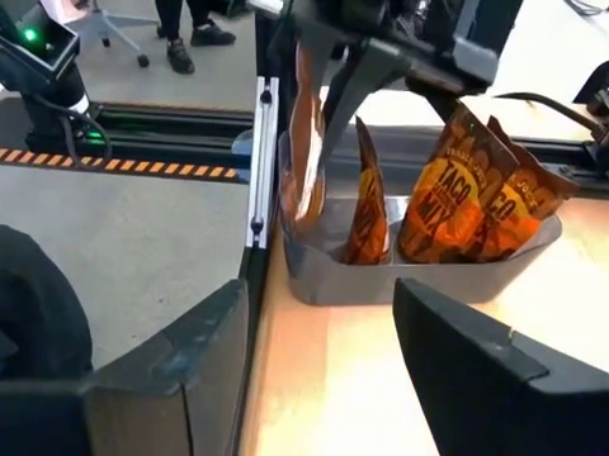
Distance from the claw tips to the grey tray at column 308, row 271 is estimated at 7.6 inches.
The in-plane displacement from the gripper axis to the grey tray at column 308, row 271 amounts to 0.3 inches to the right and 3.2 inches down.
